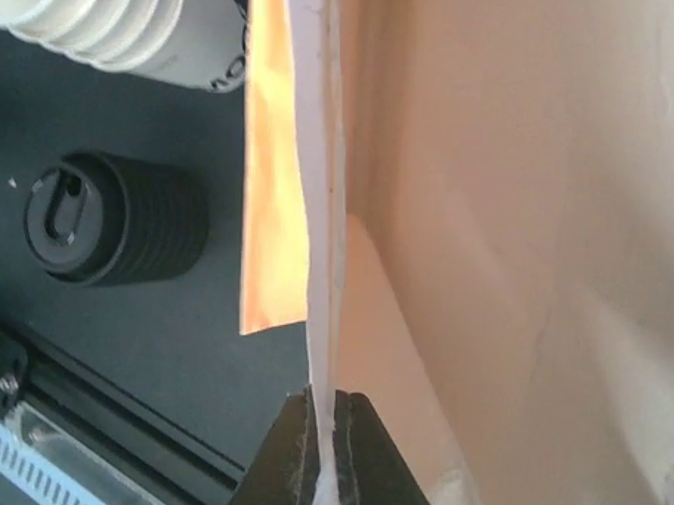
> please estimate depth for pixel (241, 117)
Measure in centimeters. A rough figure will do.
Roughly 42 centimeters.
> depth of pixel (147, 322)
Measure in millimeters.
449 millimeters from the camera.
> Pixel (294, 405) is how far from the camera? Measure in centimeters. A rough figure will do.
The depth is 8 centimeters.
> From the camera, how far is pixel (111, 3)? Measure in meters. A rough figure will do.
Depth: 0.27 meters.
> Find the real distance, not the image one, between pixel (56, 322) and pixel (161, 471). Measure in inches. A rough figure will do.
approx 6 inches
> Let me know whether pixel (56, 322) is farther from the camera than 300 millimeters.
Yes
